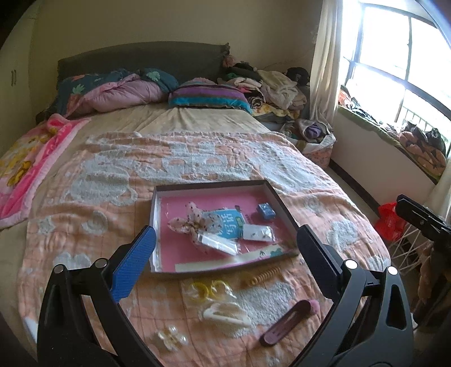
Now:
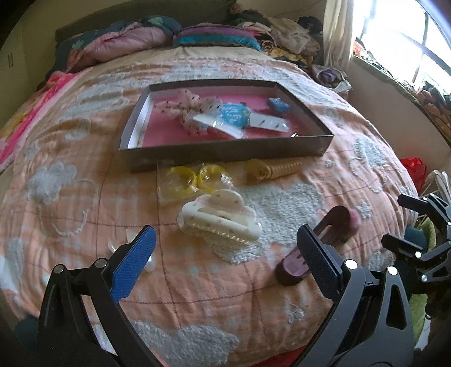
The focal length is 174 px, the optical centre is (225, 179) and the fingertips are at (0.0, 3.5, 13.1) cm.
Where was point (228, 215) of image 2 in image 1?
[231, 315]
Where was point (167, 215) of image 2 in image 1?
[191, 313]
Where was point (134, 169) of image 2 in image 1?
[161, 279]
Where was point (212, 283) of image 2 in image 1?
[223, 349]
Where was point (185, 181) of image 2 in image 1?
[202, 294]
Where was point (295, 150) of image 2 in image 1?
[275, 260]
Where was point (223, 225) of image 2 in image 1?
[228, 321]
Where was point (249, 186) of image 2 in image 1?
[242, 289]
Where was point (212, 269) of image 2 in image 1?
[222, 341]
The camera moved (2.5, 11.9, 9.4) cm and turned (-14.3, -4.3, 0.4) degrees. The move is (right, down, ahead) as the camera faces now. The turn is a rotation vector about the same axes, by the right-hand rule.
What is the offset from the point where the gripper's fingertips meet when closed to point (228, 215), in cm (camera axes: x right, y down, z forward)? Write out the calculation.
In image 1: (231, 315)
Lens distortion: too large to triangulate
Estimated depth ≈ 15.9 cm
Right of the camera = (x - centre x) × depth / focal length = (228 - 225) × 15.9 / 174 = 0.3 cm
Down from the camera = (y - centre y) × depth / focal length = (215 - 179) × 15.9 / 174 = 3.3 cm
From the fingertips = (right, down, depth) - fingertips = (0.3, 3.3, 15.9) - (0.0, 3.5, 13.1) = (0.3, -0.2, 2.8) cm
Would the fingertips close on that exact spot? no
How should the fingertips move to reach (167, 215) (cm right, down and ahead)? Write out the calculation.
In image 1: (191, 313)
Lens distortion: too large to triangulate
Estimated depth ≈ 17.3 cm
Right of the camera ≈ -6.1 cm
Down from the camera ≈ 3.8 cm
From the fingertips = (right, down, depth) - fingertips = (-6.1, 3.8, 17.3) - (0.0, 3.5, 13.1) = (-6.1, 0.3, 4.2) cm
Would the fingertips close on that exact spot? no
